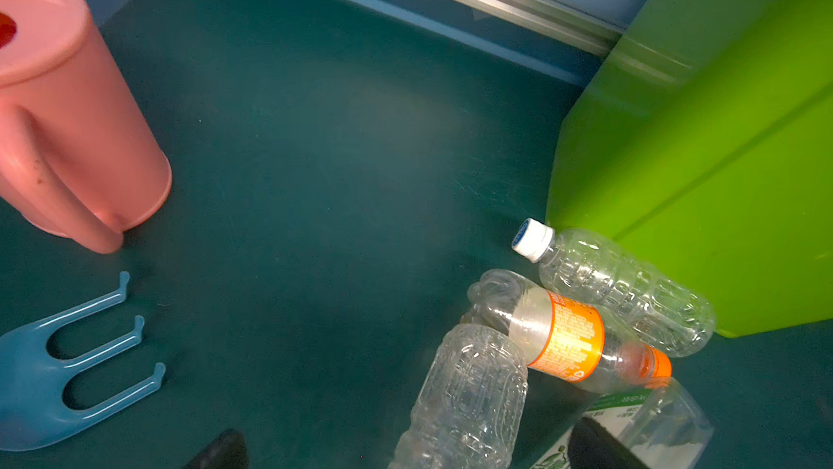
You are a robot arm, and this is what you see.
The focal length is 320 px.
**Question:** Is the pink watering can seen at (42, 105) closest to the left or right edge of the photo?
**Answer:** left

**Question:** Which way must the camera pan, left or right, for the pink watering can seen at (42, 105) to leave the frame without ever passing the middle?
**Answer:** right

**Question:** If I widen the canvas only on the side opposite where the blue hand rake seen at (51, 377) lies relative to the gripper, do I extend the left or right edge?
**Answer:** right

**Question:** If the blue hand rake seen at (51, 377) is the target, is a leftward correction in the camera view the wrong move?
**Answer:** no

